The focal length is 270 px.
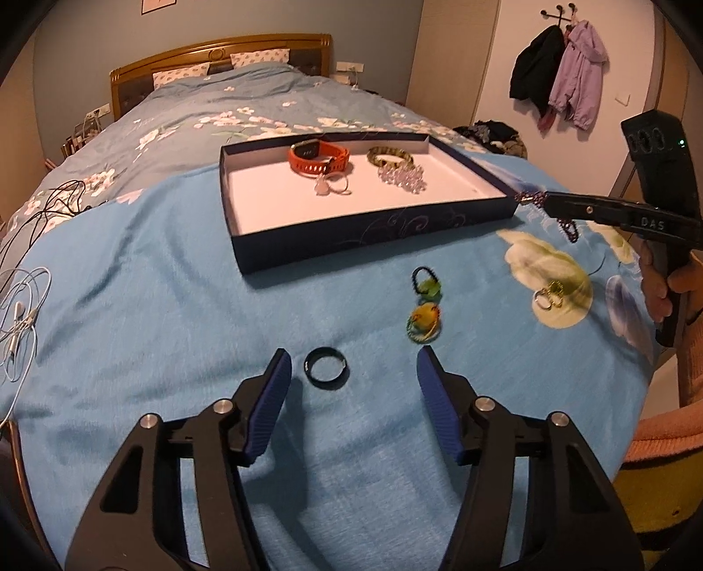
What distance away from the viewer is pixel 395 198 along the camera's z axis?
261 millimetres

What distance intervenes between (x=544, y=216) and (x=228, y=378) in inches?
15.72

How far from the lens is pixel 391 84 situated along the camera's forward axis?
206.9cm

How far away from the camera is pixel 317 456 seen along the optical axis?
10.3 cm

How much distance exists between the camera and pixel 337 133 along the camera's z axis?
1.005 ft

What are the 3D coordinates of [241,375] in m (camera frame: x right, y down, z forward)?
(-0.058, 0.047, 0.125)

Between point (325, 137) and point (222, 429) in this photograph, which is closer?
point (222, 429)

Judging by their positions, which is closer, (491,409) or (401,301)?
(491,409)

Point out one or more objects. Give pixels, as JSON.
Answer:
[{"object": "green beaded ring", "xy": [426, 283]}, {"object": "yellow beaded ring", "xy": [423, 321]}, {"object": "black ring", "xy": [327, 361]}]

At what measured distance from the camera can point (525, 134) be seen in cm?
131.7

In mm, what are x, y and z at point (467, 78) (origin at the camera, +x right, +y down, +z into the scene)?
(882, -1596, 1517)

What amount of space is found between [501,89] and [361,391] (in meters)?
2.11

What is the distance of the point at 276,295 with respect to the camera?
6.45 inches

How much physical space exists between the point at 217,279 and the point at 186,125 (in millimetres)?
647

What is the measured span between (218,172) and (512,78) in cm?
184.6

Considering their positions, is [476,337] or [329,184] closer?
[476,337]

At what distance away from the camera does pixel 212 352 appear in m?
0.13

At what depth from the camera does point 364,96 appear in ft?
3.70
